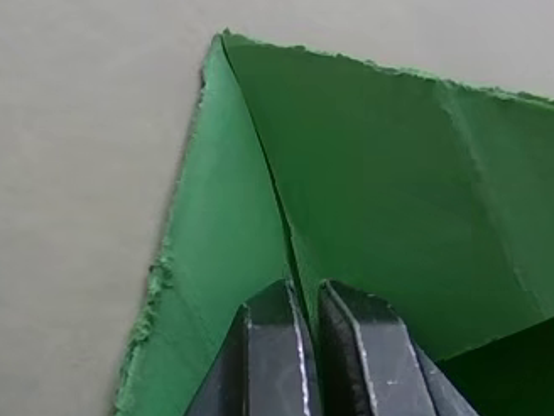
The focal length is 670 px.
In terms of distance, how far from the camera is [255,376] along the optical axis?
69mm

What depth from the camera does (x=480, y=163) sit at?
99 mm

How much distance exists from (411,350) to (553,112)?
0.044 metres

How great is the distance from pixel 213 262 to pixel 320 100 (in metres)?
0.036

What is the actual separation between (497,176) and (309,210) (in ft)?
0.097

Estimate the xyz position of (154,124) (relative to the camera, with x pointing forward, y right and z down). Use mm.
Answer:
(109, -20, -13)

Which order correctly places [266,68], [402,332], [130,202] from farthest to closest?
[266,68], [130,202], [402,332]

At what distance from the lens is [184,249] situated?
3.77 inches

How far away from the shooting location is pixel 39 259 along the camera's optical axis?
0.086 metres

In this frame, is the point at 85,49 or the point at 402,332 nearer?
the point at 402,332

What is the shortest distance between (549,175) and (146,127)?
61 millimetres

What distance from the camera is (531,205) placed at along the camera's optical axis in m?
0.095

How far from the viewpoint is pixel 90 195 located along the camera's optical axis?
9.5 centimetres

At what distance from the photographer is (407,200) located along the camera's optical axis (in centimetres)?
10.3

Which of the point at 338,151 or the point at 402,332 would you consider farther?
the point at 338,151

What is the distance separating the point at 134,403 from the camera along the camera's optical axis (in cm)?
8.2

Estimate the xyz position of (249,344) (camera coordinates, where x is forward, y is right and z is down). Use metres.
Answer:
(0.074, -0.003, 0.015)

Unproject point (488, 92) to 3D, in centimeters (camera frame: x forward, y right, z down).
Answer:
(10.1, 3.1, -1.7)

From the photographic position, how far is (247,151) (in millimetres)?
112

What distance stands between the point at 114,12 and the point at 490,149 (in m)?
0.067

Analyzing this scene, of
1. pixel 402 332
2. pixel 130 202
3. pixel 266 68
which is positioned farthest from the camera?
pixel 266 68

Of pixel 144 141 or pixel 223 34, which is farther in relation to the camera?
pixel 223 34
